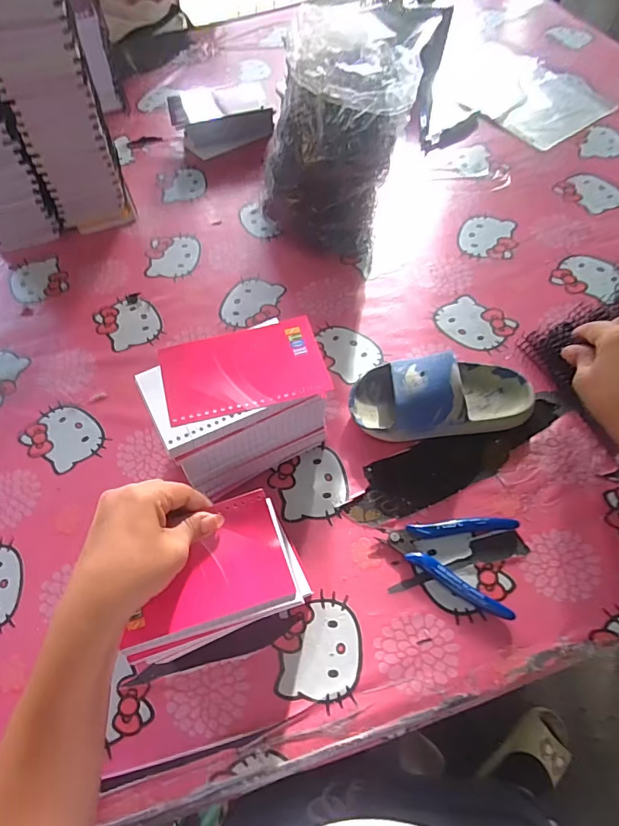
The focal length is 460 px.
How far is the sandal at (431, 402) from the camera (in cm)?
45.5
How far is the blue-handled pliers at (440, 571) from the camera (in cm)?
40.8
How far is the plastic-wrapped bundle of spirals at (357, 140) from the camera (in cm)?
53.7
